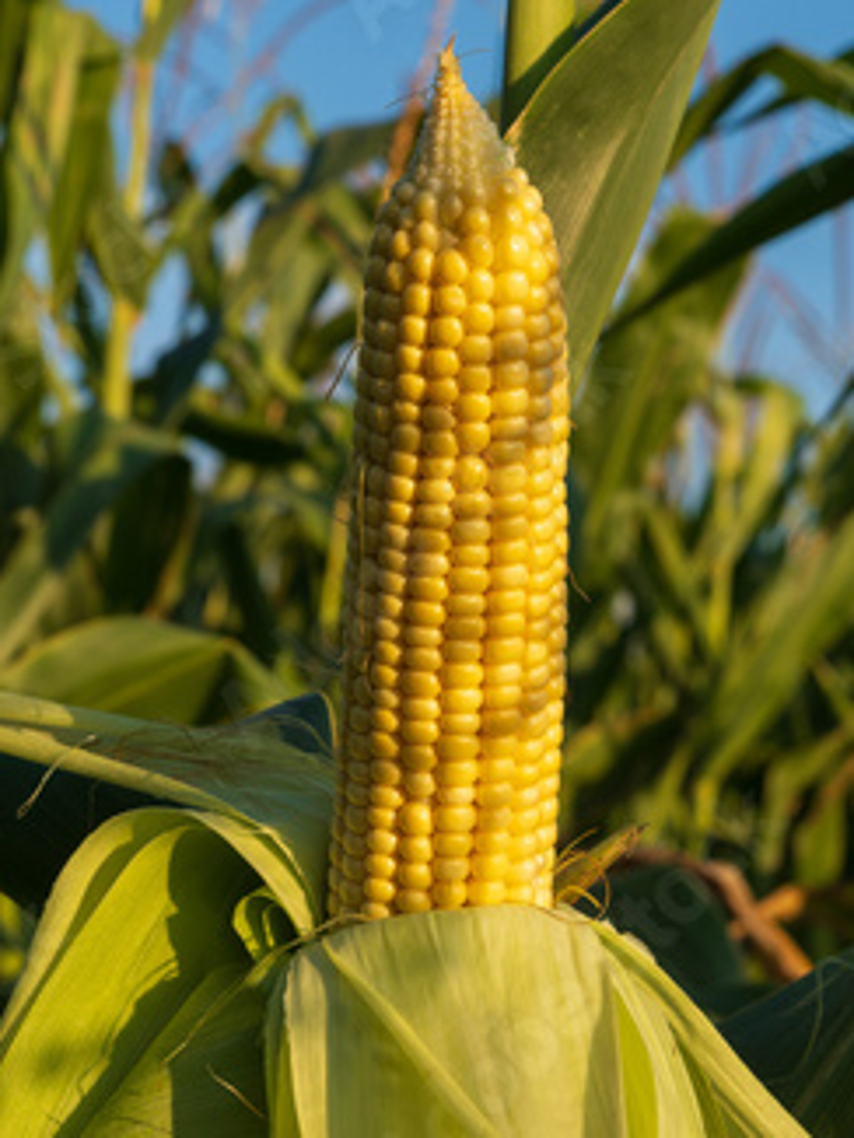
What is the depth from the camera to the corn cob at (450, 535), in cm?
65.4
